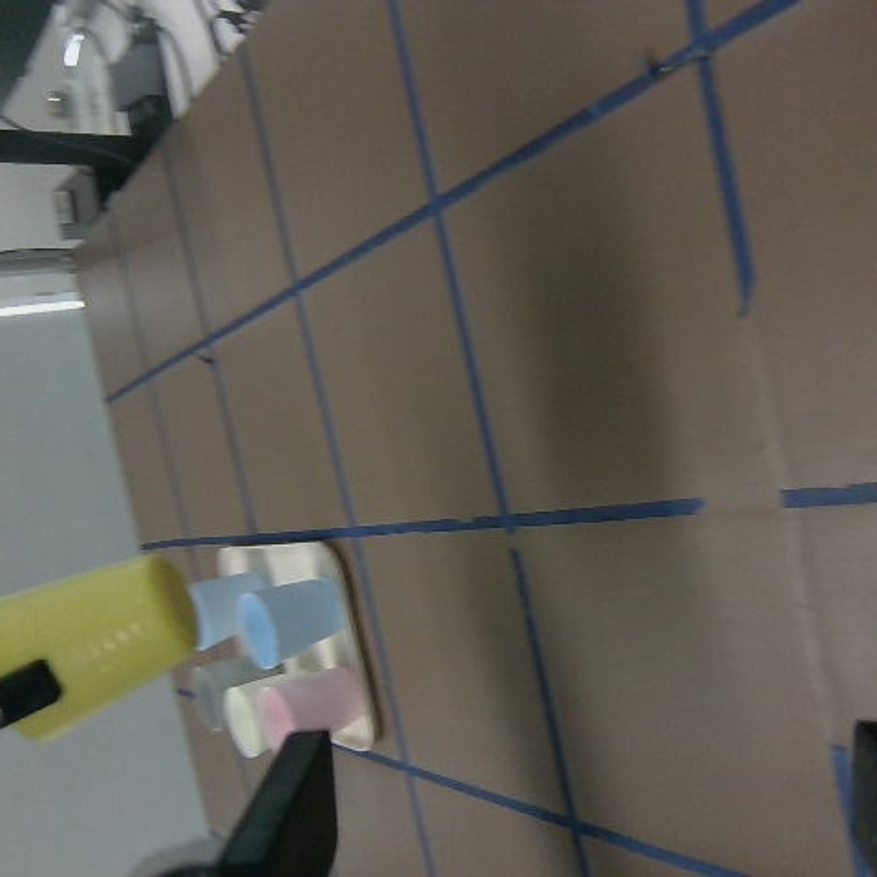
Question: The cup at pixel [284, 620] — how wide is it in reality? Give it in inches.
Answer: 2.6

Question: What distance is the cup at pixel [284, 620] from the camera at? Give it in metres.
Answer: 0.805

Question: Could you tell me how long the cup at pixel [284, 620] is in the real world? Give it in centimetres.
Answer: 10.7

